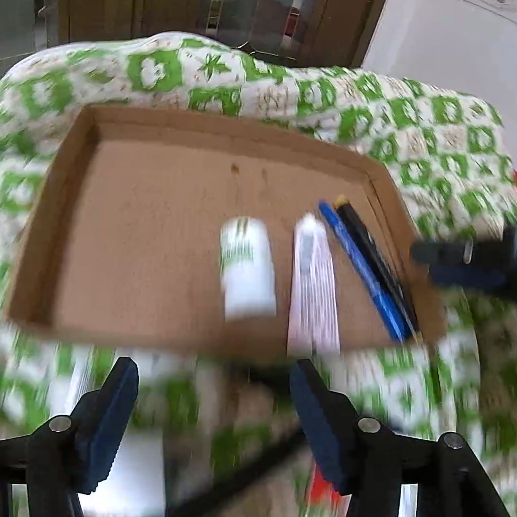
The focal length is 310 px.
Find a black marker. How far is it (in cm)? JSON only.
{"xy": [377, 258], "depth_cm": 23.6}
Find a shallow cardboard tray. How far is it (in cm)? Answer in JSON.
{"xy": [139, 218], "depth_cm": 21.8}
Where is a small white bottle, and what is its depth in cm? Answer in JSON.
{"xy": [249, 268], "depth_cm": 17.8}
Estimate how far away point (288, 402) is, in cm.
18.5
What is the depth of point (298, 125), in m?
0.258
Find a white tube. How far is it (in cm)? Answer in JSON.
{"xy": [313, 283], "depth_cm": 20.9}
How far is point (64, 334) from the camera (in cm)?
16.6
